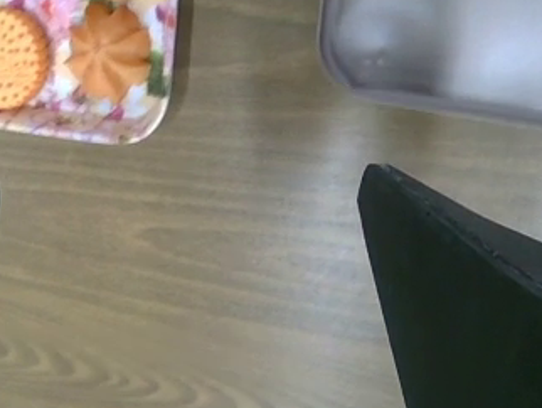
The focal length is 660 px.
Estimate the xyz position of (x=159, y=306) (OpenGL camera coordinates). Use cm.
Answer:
(-5.3, -4.8, -31.2)

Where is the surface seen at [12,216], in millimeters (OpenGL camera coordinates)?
(-131, -7, -323)

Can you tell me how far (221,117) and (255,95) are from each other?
0.018 meters

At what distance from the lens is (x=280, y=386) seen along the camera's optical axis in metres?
0.306

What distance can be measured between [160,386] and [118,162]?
11.0 cm

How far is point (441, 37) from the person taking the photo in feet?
0.848

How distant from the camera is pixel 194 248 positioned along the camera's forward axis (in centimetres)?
30.2

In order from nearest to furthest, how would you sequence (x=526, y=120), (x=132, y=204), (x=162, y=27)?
(x=526, y=120) → (x=162, y=27) → (x=132, y=204)

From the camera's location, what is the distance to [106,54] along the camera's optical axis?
0.278m

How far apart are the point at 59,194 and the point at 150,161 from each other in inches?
2.08

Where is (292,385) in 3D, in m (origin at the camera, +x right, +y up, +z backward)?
(0.008, -0.080, -0.304)

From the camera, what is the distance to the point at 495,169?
0.869 feet

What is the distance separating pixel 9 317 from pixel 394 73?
0.228 m

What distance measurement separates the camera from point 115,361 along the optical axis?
0.325 m

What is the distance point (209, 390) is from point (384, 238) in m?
0.200

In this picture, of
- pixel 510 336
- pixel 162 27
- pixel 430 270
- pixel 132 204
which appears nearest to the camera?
pixel 510 336

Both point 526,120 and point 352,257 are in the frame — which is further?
point 352,257

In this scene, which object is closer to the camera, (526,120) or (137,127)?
(526,120)

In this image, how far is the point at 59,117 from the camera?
0.969 ft

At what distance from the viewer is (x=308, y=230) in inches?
11.32

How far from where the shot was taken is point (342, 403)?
0.984ft

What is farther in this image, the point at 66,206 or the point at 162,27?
the point at 66,206

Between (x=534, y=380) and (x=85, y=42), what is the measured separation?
0.241m
